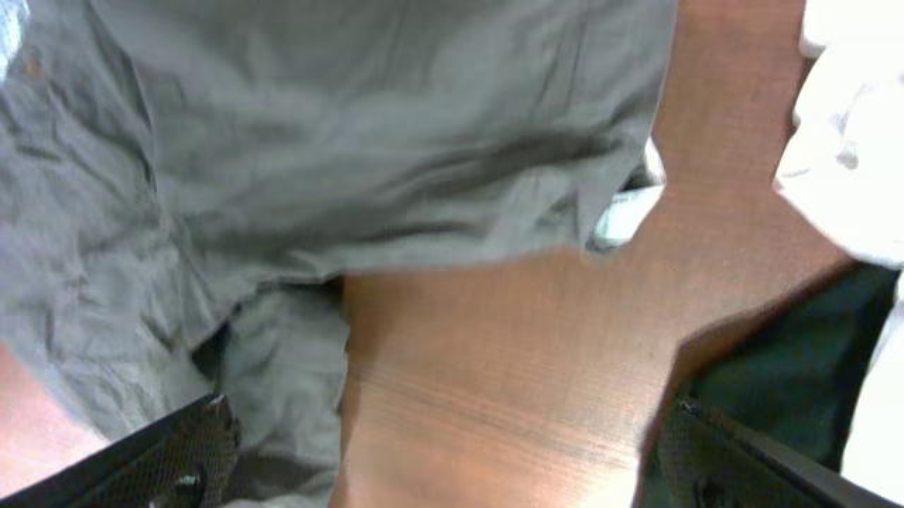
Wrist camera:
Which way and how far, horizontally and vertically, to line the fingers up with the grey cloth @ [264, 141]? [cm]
12.7 cm to the left, 1.0 cm up
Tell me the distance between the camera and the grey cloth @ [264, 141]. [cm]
About 31.3 cm
